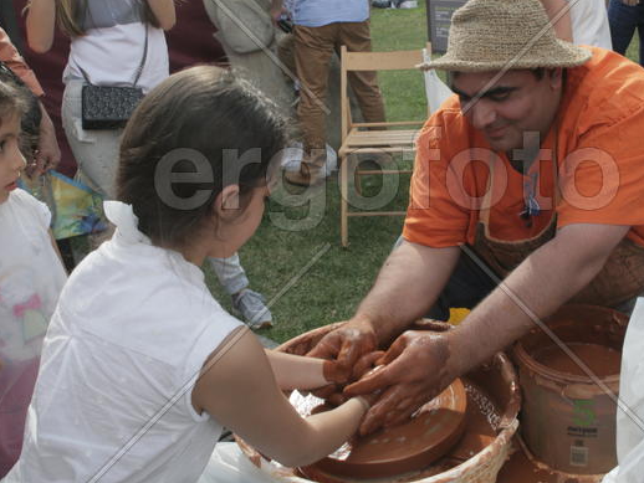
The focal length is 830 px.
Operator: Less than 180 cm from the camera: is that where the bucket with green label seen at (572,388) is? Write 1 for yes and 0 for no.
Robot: 1
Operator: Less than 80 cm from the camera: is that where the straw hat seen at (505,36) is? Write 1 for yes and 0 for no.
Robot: 0
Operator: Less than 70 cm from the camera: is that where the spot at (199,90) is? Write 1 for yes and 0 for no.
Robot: 0
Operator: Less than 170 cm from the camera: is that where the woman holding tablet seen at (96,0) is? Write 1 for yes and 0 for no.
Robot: 0
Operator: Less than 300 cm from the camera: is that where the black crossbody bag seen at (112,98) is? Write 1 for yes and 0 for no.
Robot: 1
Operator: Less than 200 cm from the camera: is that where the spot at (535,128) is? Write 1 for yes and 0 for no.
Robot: 1
